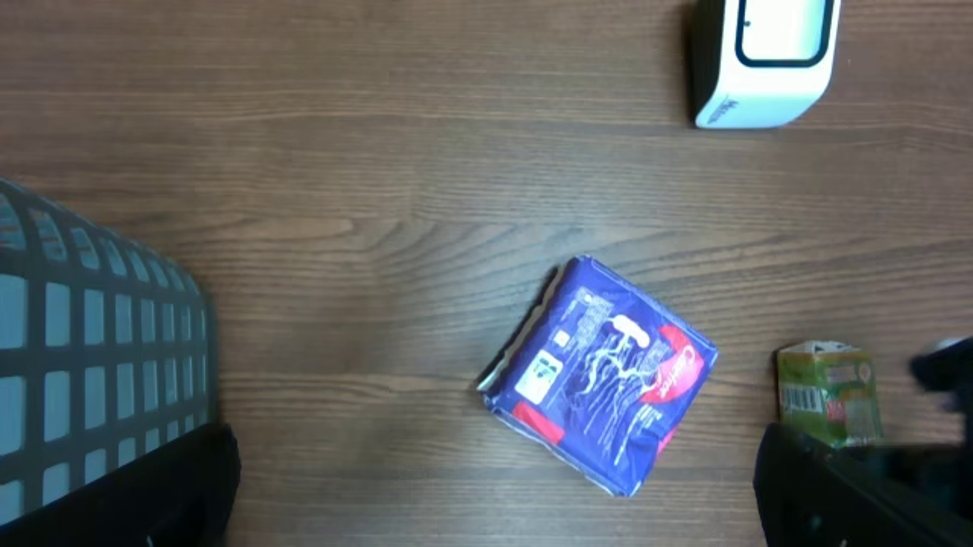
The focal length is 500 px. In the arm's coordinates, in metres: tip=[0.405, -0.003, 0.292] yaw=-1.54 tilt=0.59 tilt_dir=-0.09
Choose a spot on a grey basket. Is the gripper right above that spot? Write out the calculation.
Grey basket: at (107, 312)
Going straight down, the gripper lands at: (457, 367)
Offset right in the picture ≈ -0.168 m
Offset up in the picture ≈ 0.032 m
Picture right, in the arm's axes = (cos(yaw), sin(yaw)) = (cos(-1.54), sin(-1.54)) = (0.031, -1.000)
Picture up, in the arm's axes = (-sin(yaw), cos(yaw)) = (1.000, 0.031)
Move = offset right × picture right + offset up × picture up = -0.168 × (0.031, -1.000) + 0.032 × (1.000, 0.031) = (0.027, 0.169) m
New position = tip + move = (0.405, -0.003) + (0.027, 0.169) = (0.432, 0.166) m
Length of the move = √(0.027² + 0.169²) = 0.171 m
Lined up (within 0.02 m)? 0.171 ≥ 0.02, so no
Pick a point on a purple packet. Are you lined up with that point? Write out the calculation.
Purple packet: at (596, 379)
Going straight down, the gripper lands at: (457, 367)
Offset right in the picture ≈ 0.094 m
Offset up in the picture ≈ -0.004 m
Picture right, in the arm's axes = (cos(yaw), sin(yaw)) = (cos(-1.54), sin(-1.54)) = (0.031, -1.000)
Picture up, in the arm's axes = (-sin(yaw), cos(yaw)) = (1.000, 0.031)
Move = offset right × picture right + offset up × picture up = 0.094 × (0.031, -1.000) + (-0.004) × (1.000, 0.031) = (-0.001, -0.094) m
New position = tip + move = (0.405, -0.003) + (-0.001, -0.094) = (0.404, -0.097) m
Length of the move = √((-0.001)² + (-0.094)²) = 0.094 m
Lined up (within 0.02 m)? 0.094 ≥ 0.02, so no
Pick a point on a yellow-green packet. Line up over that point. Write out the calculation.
Yellow-green packet: at (826, 371)
Going straight down, the gripper lands at: (457, 367)
Offset right in the picture ≈ 0.273 m
Offset up in the picture ≈ 0.001 m
Picture right, in the arm's axes = (cos(yaw), sin(yaw)) = (cos(-1.54), sin(-1.54)) = (0.031, -1.000)
Picture up, in the arm's axes = (-sin(yaw), cos(yaw)) = (1.000, 0.031)
Move = offset right × picture right + offset up × picture up = 0.273 × (0.031, -1.000) + 0.001 × (1.000, 0.031) = (0.009, -0.273) m
New position = tip + move = (0.405, -0.003) + (0.009, -0.273) = (0.414, -0.276) m
Length of the move = √(0.009² + (-0.273)²) = 0.273 m
Already lined up (within 0.02 m)? 0.273 ≥ 0.02, so no
